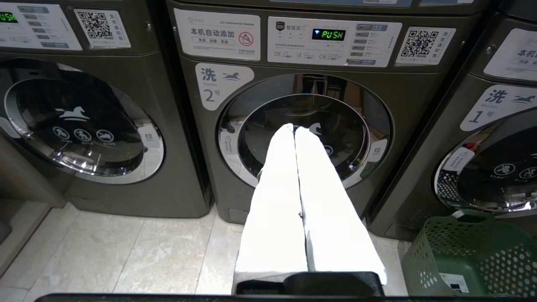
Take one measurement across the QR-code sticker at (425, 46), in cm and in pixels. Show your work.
True size ≈ 8.6 cm
Edge pixels: (425, 64), (426, 27)
Apparent size = sqrt((426 - 425)^2 + (64 - 27)^2) = 37 px
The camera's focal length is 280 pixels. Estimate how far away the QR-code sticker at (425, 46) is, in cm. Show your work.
Distance from the camera = focal length * true size / apparent size = 280 * 8.6 / 37 = 65.1 cm
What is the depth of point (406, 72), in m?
0.659
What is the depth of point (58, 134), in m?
0.936
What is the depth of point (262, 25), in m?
0.588
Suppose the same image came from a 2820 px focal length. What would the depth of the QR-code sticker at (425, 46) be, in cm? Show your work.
Distance from the camera = focal length * true size / apparent size = 2820 * 8.6 / 37 = 655.5 cm
